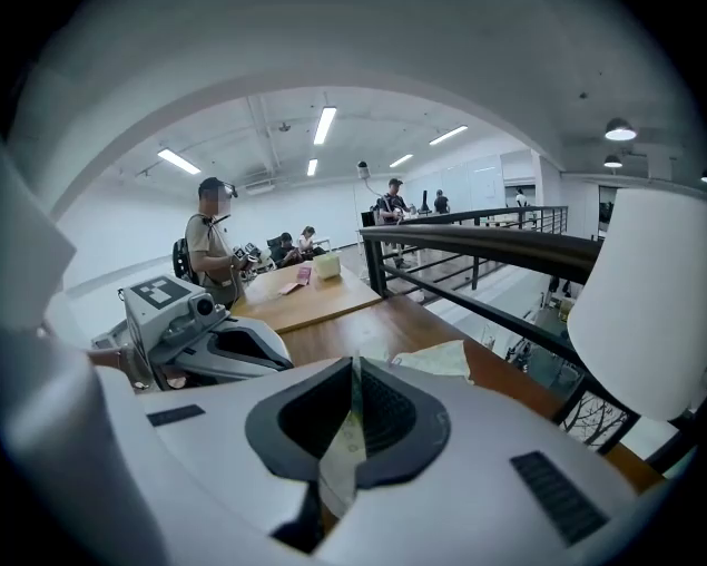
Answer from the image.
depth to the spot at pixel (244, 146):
9.2 feet.
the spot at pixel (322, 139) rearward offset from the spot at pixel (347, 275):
5.5 feet.
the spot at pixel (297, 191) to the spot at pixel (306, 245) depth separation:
6.0 feet.
